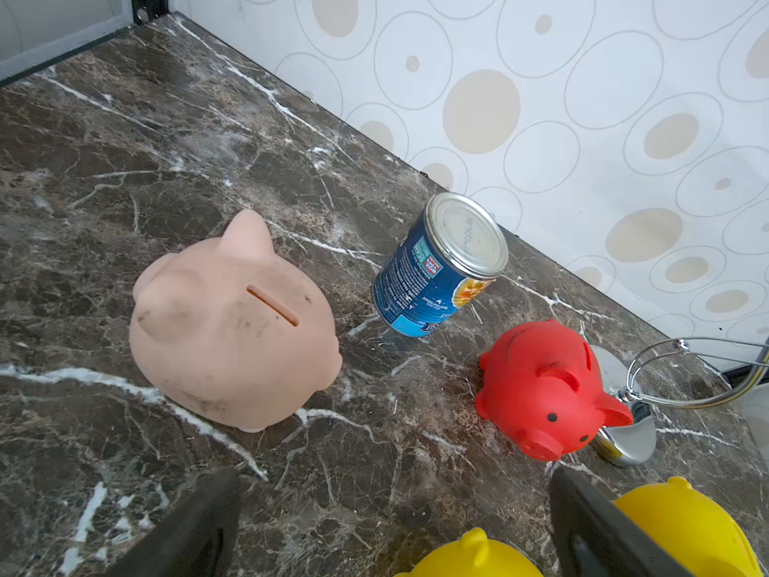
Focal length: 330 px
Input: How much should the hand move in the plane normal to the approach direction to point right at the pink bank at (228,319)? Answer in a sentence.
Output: Go 8.2 centimeters left and 0.3 centimeters up.
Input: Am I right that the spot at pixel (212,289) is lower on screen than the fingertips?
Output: No.
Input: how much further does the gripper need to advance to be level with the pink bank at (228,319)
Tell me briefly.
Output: Estimated 8.2 centimeters.
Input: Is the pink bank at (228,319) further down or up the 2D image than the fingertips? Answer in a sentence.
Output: The pink bank at (228,319) is further up in the 2D image.
